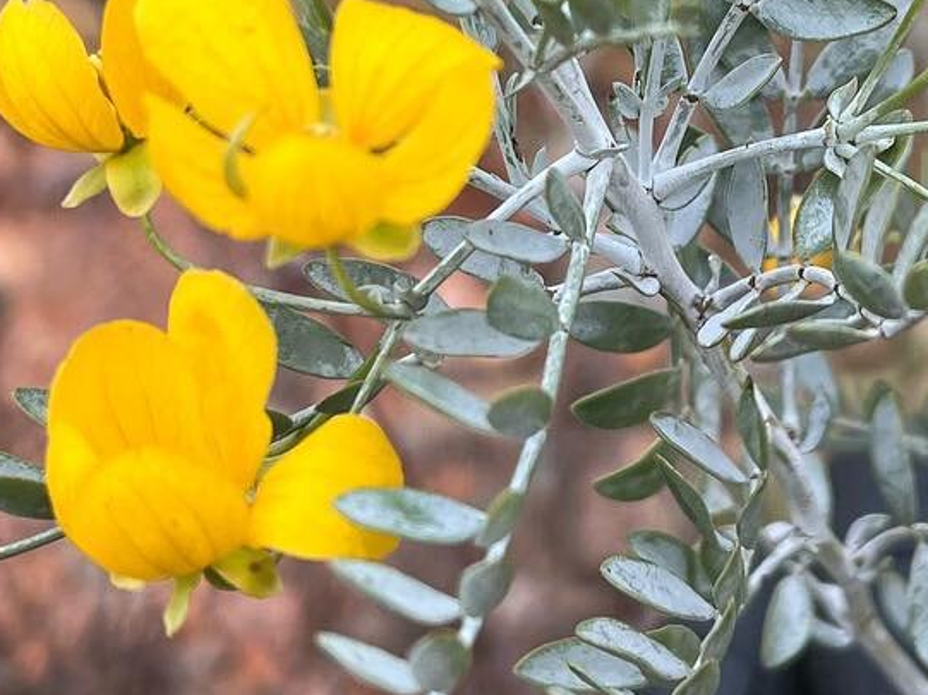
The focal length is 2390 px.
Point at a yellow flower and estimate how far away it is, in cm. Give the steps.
Pixel: (198, 445)
Endpoints: (52, 388), (395, 539)
Apparent size = √((395 − 52)² + (539 − 388)²) = 375 px
True size ≈ 2.6 cm
Depth = focal length × true size ÷ apparent size = 2390 × 2.6 ÷ 375 = 16.6 cm
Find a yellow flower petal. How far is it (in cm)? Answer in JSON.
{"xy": [126, 30], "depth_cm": 17.4}
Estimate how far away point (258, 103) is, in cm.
15.9
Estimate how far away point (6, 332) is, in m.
0.60
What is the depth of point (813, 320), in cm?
18.2
